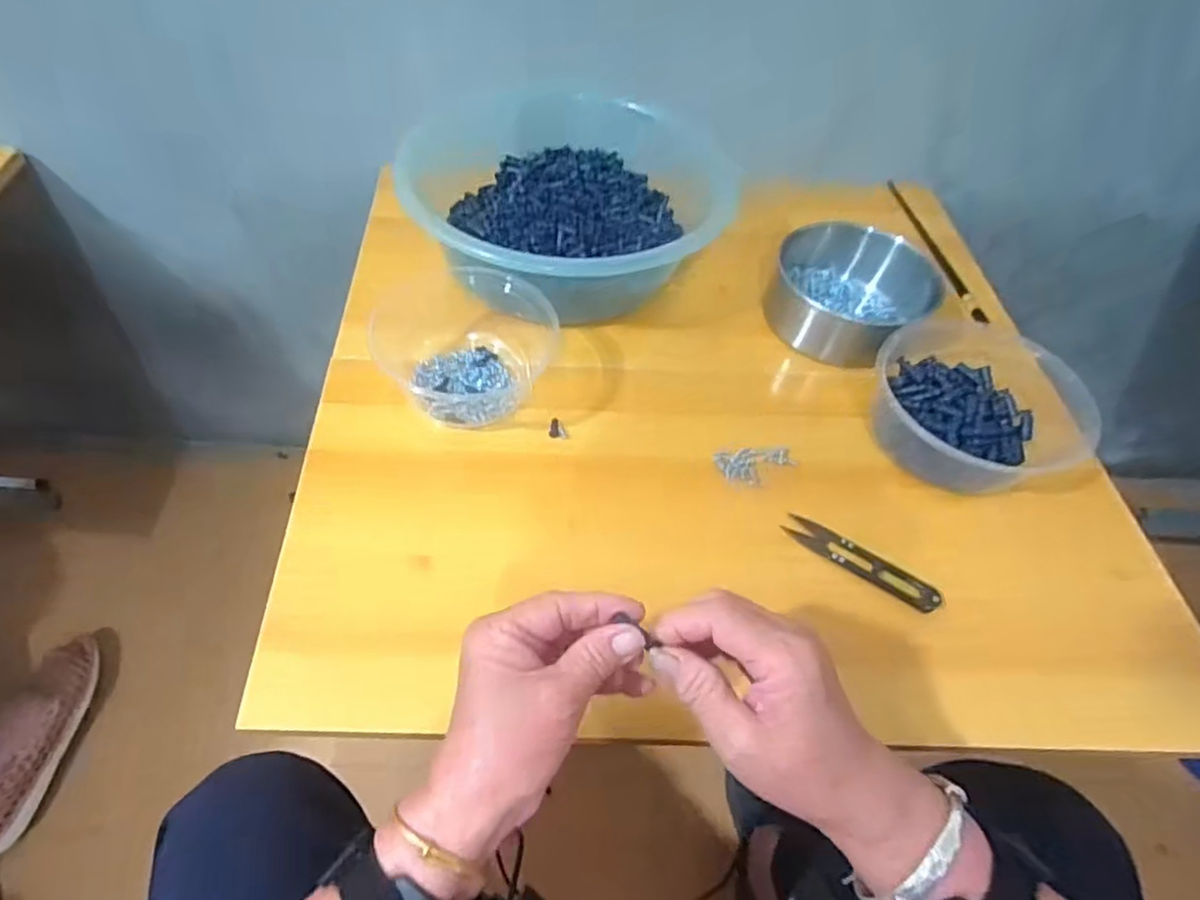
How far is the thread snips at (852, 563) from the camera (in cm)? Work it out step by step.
Endpoints: (790, 521), (941, 606)
Physical size ≈ 11.5 cm
Size in pixels = √((941 − 790)² + (606 − 521)²) = 173 px
Focal length ≈ 630 px
Depth = focal length × physical size ÷ size in pixels = 630 × 11.5 ÷ 173 = 41.9 cm
